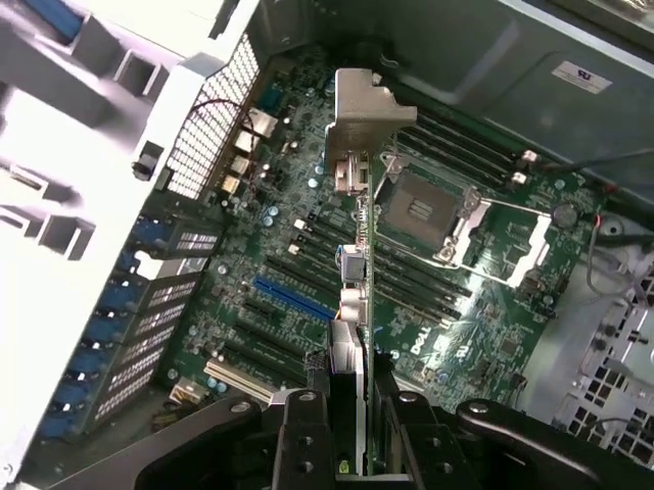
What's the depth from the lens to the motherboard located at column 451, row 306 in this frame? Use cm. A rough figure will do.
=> 34cm
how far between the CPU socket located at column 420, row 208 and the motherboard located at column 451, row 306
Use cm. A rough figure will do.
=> 9cm
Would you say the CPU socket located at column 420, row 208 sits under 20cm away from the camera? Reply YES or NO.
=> NO
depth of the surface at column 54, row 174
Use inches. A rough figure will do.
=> 14in
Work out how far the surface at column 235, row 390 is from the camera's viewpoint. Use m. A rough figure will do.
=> 0.34m
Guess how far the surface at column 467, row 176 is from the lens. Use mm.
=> 342mm
